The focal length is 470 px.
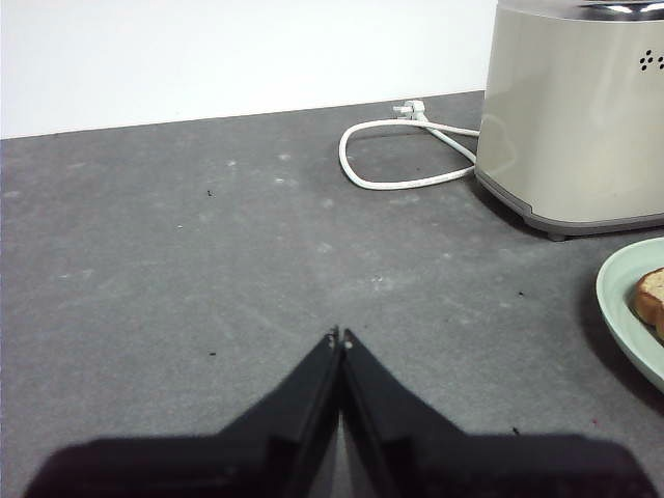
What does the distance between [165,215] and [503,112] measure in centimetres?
32.7

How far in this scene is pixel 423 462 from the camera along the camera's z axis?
53 mm

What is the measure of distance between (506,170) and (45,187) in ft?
1.594

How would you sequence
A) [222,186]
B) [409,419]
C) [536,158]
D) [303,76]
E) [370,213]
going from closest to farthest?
[409,419], [536,158], [370,213], [222,186], [303,76]

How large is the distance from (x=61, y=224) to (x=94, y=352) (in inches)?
7.93

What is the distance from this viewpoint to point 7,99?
64.4cm

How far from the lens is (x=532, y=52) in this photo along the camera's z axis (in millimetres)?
357

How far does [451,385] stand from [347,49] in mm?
603

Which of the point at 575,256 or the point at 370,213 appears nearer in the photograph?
the point at 575,256

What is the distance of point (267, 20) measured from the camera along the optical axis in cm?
68.1

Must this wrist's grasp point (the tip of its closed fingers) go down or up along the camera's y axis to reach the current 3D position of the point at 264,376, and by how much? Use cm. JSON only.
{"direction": "down", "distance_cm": 4.9}

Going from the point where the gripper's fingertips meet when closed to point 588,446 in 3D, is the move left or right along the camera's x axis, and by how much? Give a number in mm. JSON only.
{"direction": "right", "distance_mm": 29}

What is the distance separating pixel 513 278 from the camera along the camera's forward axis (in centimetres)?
35.8

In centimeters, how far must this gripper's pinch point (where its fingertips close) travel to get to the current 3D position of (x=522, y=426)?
16.5

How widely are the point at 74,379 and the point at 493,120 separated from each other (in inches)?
15.17

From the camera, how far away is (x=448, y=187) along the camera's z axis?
49.6cm

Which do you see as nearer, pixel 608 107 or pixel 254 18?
pixel 608 107

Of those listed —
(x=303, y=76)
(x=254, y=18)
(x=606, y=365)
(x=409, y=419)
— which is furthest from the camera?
(x=303, y=76)

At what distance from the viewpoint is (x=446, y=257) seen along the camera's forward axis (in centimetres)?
38.4

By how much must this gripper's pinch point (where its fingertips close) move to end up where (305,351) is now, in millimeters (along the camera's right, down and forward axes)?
(-22, 38, 167)

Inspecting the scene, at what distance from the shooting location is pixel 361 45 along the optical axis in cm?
73.4

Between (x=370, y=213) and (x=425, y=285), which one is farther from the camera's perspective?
(x=370, y=213)

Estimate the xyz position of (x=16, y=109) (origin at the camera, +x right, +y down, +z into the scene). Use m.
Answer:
(-0.447, -0.194, 0.652)

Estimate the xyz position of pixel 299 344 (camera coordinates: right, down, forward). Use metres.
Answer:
(-0.026, 0.062, 0.304)

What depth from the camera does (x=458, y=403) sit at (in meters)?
0.263

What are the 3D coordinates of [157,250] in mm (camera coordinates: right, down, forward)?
(-157, 1, 407)

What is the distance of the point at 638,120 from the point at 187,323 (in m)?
0.347
